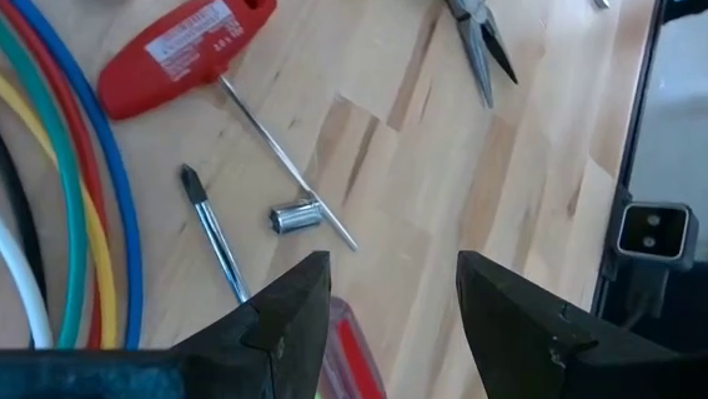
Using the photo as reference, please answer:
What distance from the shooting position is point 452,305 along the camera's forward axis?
24.0 cm

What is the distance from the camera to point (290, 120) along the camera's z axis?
183mm

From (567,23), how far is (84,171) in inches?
12.82

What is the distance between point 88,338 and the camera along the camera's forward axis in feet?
0.465

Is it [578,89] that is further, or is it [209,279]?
[578,89]

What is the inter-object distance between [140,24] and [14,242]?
8.6 centimetres

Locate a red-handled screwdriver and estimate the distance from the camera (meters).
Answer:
[185,46], 0.145 meters

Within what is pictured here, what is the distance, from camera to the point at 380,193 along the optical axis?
0.210 meters

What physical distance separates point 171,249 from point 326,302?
9.0cm

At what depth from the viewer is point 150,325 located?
6.05 inches

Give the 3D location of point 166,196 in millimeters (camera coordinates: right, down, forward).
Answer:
(-72, -1, 156)

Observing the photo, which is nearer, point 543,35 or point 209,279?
point 209,279

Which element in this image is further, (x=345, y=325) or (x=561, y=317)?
(x=345, y=325)

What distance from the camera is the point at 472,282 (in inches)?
3.64

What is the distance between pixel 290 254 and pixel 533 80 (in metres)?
0.211

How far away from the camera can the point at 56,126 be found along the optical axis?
13.2cm

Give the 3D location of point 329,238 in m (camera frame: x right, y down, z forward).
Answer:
(-0.012, 0.019, 0.195)

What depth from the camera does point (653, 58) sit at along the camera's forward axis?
381 mm
